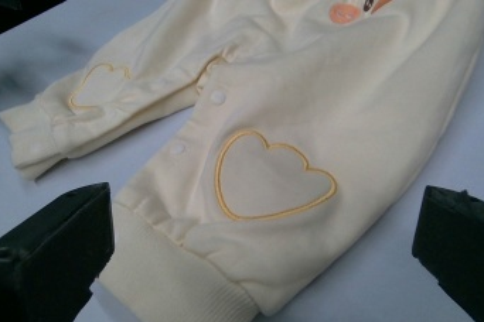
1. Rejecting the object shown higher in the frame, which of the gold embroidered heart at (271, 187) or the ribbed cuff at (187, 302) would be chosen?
The ribbed cuff
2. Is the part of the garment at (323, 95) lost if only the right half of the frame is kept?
No
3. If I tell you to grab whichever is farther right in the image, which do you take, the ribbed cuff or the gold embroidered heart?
The gold embroidered heart
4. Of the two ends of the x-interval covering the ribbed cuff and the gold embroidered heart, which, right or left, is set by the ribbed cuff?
Left
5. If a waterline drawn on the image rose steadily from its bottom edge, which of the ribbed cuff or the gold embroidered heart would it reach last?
The gold embroidered heart
